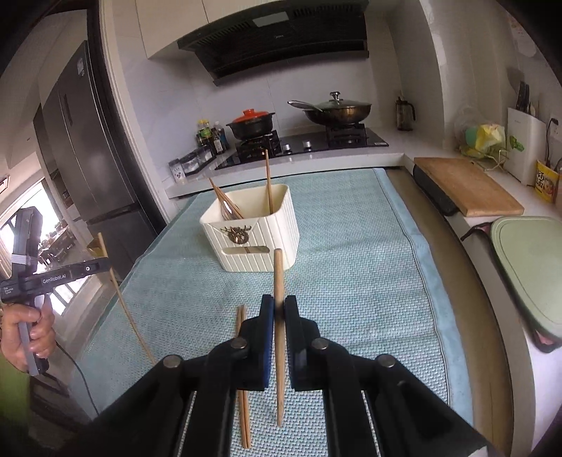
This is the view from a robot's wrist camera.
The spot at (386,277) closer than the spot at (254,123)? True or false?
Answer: true
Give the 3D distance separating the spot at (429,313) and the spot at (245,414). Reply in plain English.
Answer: I'd say 30.5 cm.
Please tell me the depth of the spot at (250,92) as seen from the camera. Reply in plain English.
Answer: 107.5 cm or so.
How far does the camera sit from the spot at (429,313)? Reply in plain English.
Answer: Somewhere near 26.4 cm.
